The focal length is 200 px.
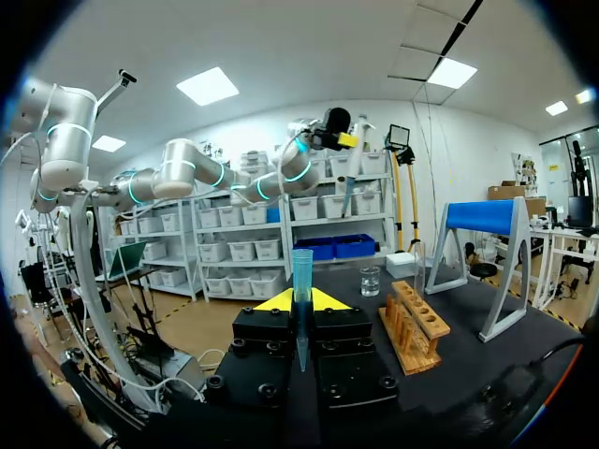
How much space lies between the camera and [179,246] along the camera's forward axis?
9.123 ft

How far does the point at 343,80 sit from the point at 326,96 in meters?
0.421

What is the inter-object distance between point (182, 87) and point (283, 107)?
58.33 inches

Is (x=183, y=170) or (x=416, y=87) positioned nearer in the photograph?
(x=183, y=170)

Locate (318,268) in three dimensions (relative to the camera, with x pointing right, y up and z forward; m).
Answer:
(0.178, -0.588, 2.292)

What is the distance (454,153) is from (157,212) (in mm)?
5031

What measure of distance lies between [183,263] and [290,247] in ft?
4.986

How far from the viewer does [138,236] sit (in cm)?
236.3

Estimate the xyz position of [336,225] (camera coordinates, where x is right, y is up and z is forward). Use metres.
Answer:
(0.425, -0.085, 2.546)

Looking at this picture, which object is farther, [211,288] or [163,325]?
[211,288]

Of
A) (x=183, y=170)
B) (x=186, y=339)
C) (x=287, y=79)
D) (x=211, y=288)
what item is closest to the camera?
(x=183, y=170)

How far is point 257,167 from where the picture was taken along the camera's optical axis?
2140mm

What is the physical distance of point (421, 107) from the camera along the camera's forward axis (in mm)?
2317

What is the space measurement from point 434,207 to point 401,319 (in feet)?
8.542

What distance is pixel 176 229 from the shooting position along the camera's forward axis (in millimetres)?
2250

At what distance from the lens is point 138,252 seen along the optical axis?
1.031 meters

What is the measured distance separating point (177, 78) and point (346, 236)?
2.852 meters

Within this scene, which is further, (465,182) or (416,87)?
(465,182)

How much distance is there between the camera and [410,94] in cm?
216.3

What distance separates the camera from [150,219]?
235.8cm

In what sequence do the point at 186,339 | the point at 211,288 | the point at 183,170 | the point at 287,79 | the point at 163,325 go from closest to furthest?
the point at 183,170
the point at 186,339
the point at 163,325
the point at 287,79
the point at 211,288

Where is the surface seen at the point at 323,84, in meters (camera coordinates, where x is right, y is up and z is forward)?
(0.251, 1.716, 2.089)

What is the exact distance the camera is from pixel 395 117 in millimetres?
2383
